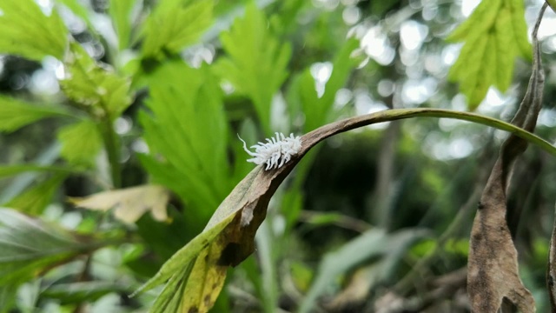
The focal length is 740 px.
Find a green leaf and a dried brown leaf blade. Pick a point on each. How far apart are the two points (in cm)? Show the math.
Green leaf: pixel (188, 136), depth ≈ 19.6 cm
Dried brown leaf blade: pixel (129, 203), depth ≈ 19.2 cm
Offset across the image ≈ 2.3 cm
Depth offset = 19.6 - 19.2 = 0.4 cm
Total distance = √(offset across the image² + depth offset²) = √(2.3² + 0.4²) = 2.3 cm
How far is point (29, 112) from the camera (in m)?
0.23
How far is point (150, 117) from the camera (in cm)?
19.6
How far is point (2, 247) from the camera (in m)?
0.19
